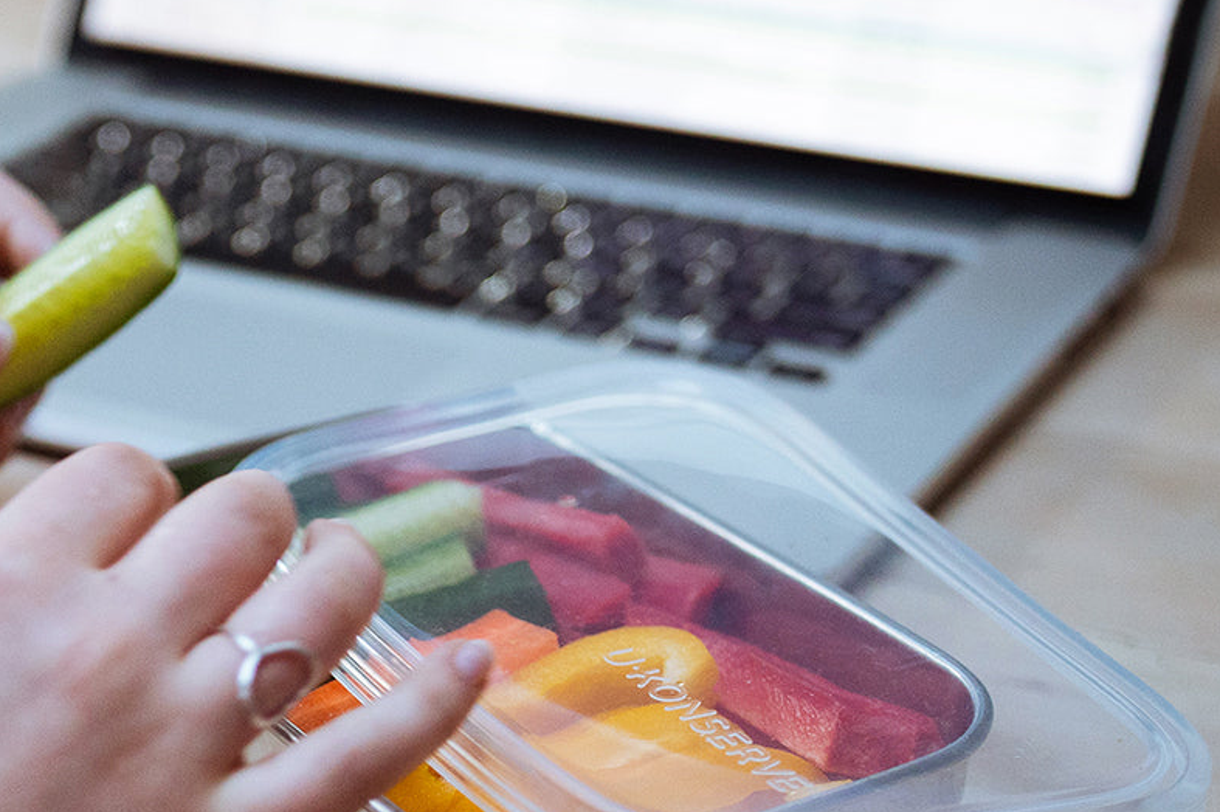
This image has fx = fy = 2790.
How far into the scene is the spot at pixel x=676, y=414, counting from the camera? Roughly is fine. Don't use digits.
fifty-nine centimetres
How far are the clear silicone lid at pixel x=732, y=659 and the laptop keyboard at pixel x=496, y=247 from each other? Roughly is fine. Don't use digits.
twenty-seven centimetres
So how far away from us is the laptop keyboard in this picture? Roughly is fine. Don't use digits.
seventy-five centimetres
